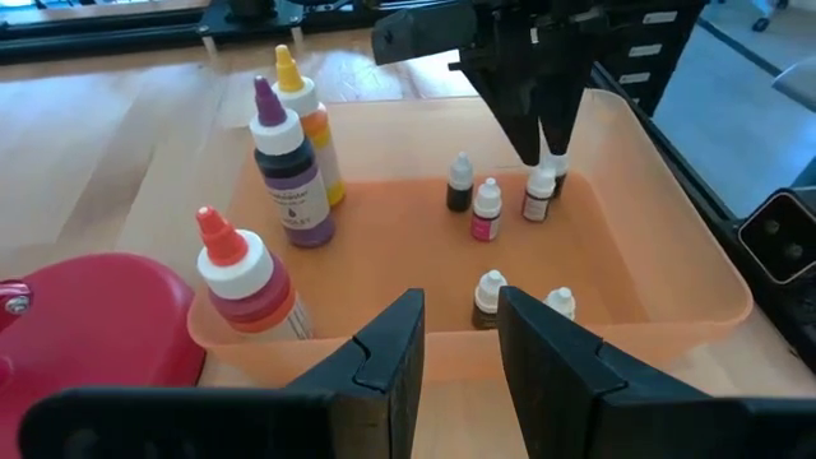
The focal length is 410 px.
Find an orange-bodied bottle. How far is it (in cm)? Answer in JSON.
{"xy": [296, 91], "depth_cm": 25.1}
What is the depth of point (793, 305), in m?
0.24
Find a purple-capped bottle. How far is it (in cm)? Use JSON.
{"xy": [284, 153], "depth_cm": 23.3}
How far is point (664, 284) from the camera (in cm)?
24.3
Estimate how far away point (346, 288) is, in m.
0.27
